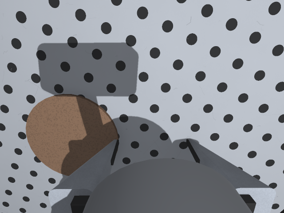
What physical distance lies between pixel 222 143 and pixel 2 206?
0.293 metres

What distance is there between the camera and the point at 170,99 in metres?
0.147

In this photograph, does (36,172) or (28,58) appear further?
(36,172)

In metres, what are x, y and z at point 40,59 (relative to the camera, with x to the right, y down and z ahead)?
(-0.095, -0.043, 0.141)

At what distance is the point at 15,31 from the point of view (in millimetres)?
134

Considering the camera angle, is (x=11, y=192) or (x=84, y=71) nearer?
(x=84, y=71)

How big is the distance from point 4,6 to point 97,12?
80mm

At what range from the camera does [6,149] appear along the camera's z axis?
175 millimetres

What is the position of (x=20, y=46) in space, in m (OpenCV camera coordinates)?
(-0.110, -0.054, 0.138)

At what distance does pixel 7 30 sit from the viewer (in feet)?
0.439

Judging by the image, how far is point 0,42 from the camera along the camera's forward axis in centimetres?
13.7

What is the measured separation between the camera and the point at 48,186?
0.190 m

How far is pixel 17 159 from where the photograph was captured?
0.179 m

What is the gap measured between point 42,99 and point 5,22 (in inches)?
2.82

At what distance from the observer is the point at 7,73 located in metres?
0.146

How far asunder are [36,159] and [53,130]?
5.0 cm
